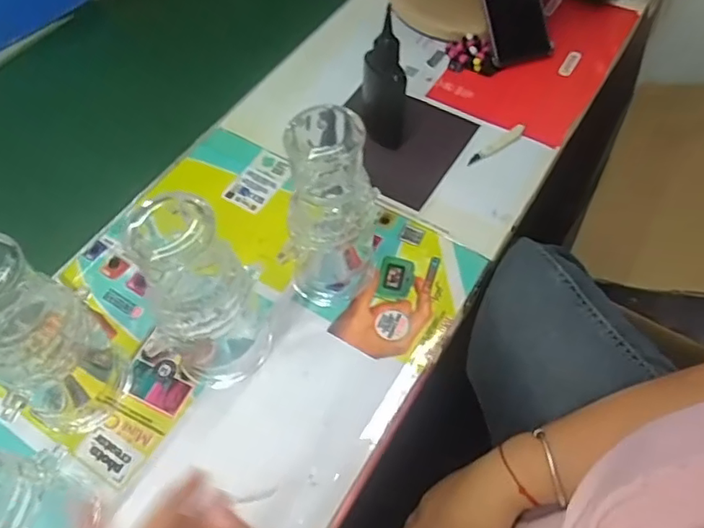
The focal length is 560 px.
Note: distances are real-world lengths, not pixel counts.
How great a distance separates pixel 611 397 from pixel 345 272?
0.244 metres

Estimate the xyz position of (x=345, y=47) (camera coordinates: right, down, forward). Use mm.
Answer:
(-8, -262, 672)

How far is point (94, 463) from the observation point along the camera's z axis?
42.5 cm

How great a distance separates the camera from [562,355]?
1.576ft

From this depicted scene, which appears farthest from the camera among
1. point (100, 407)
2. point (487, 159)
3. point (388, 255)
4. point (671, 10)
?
point (671, 10)

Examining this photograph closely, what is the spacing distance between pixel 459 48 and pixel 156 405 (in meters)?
0.513

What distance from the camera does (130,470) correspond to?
42.2 cm

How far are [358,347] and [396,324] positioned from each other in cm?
4.0

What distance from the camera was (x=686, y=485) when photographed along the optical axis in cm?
25.6

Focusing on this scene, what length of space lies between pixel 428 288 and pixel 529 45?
0.617 meters

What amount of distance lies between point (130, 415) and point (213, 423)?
0.222 ft

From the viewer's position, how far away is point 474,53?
66.4cm

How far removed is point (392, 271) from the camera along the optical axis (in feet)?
1.683

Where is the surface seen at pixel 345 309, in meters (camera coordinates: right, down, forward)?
(-0.005, 0.040, 0.494)

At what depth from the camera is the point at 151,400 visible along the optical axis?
45.1cm

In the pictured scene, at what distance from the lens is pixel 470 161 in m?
0.582

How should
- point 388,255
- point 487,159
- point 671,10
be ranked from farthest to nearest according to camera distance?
1. point 671,10
2. point 487,159
3. point 388,255

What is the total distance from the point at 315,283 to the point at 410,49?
347 mm

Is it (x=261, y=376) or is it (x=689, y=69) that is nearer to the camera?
(x=261, y=376)

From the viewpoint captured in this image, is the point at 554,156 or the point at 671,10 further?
the point at 671,10

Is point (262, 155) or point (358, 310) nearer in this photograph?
point (358, 310)

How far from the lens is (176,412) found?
445mm

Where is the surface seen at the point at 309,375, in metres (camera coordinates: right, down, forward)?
(-0.036, 0.093, 0.462)
